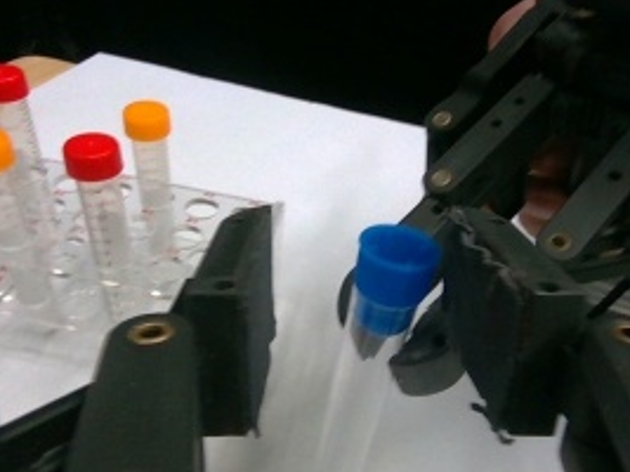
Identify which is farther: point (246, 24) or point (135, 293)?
point (246, 24)

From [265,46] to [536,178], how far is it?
0.931 m

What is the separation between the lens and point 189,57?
3.820 ft

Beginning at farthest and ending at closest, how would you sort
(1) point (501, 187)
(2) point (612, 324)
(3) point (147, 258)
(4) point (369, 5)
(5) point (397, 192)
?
(4) point (369, 5), (5) point (397, 192), (3) point (147, 258), (1) point (501, 187), (2) point (612, 324)

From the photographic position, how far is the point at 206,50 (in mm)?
1117

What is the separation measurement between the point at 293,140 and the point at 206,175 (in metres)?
0.097

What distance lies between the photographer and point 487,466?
249mm

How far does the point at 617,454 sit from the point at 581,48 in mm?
124

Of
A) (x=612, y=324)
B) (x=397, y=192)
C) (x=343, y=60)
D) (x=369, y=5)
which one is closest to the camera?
(x=612, y=324)

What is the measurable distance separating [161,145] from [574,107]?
0.174 m

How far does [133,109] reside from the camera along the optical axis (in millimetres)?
233

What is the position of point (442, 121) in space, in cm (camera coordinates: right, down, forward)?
(3.8, -3.4, 15.3)

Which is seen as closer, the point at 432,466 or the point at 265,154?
the point at 432,466

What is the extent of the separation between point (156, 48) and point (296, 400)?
1.148 m

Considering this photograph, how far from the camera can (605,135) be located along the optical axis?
0.492 feet

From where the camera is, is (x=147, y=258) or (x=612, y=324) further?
(x=147, y=258)

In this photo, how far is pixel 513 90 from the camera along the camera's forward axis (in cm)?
15.2

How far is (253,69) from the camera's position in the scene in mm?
1069

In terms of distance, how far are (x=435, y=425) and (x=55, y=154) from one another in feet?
1.148

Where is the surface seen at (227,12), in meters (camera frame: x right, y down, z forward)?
(-0.177, -0.451, 1.031)

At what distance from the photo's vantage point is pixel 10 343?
0.271m

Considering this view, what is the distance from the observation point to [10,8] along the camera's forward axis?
127.5cm

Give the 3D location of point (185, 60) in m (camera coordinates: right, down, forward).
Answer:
(-0.302, -0.409, 1.185)
